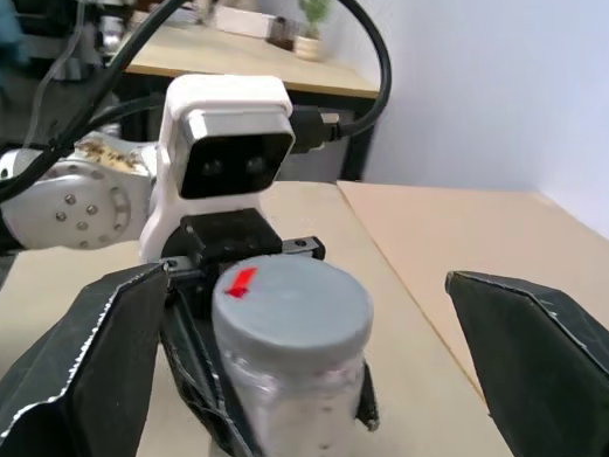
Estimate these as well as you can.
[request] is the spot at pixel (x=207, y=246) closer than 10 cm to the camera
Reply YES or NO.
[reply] NO
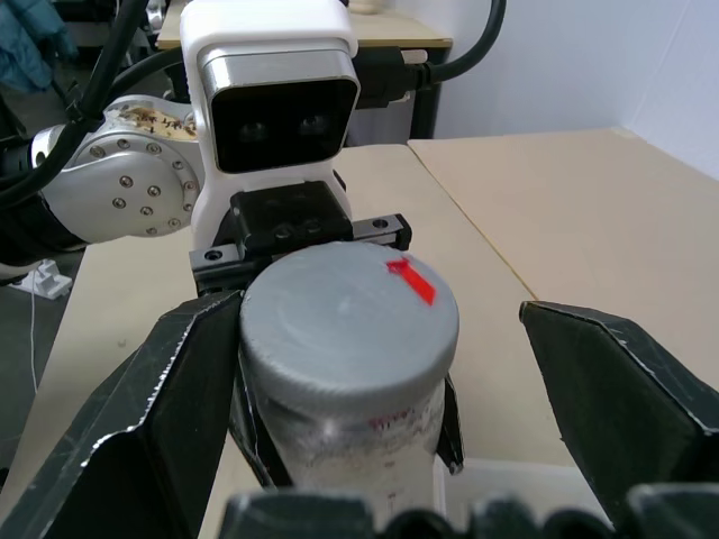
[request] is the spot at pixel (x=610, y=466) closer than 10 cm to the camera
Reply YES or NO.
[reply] YES
